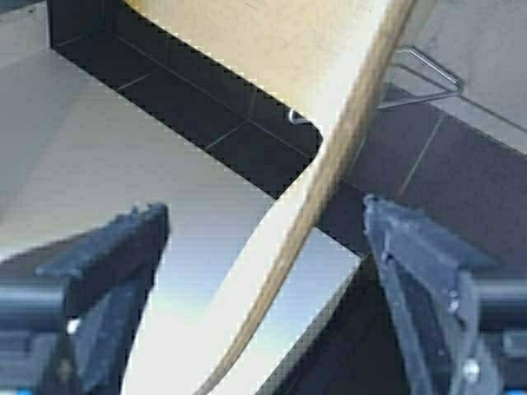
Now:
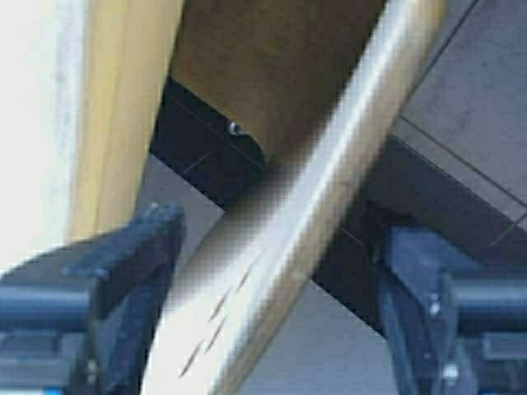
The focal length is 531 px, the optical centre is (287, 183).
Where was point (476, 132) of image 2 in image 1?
out of view
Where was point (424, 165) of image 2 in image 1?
[492, 151]
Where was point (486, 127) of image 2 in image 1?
out of view
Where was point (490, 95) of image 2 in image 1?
out of view
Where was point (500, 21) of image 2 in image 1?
out of view
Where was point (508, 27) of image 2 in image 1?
out of view
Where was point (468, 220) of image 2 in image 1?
out of view
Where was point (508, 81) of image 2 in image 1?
out of view
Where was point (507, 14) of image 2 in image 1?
out of view
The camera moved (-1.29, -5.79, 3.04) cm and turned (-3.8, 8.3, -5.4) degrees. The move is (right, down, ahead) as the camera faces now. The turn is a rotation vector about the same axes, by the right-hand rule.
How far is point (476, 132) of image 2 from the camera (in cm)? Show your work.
Same point in image 1: out of view, so can't triangulate
Estimated depth ≈ 85.1 cm
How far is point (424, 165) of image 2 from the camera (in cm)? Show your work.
Same point in image 1: (492, 151)
Lens distortion: small
Corrected for the turn = (492, 151) rotated by (3.8, -8.3, 5.4) degrees = (412, 133)
Disparity in y = 133 - 165 = -32 px
Pixels from centre = 133 - 183 = -50 px
Depth = (focal length * move down - pixels from centre * move ahead) / disparity = (531 * (-5.79) - (-50) * 3.04) / (-32) = (-3074.49 - (-152)) / (-32) = -2922.49 / (-32) = 91.3 cm
